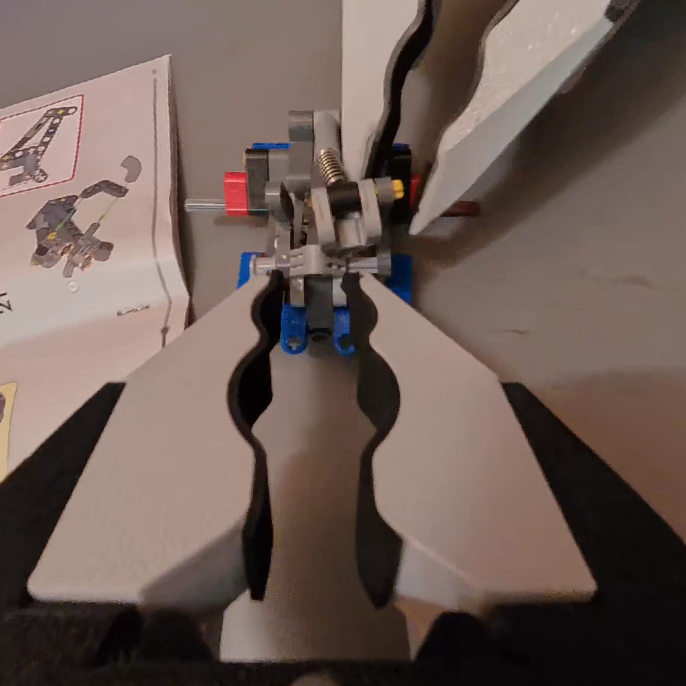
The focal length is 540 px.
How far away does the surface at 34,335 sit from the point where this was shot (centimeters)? 20.2 cm
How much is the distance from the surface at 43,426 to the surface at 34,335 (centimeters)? 4.2 cm
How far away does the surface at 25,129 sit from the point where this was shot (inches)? 9.7 in
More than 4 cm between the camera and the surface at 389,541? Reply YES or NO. YES
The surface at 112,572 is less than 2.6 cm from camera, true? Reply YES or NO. NO
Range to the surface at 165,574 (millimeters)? 65 mm
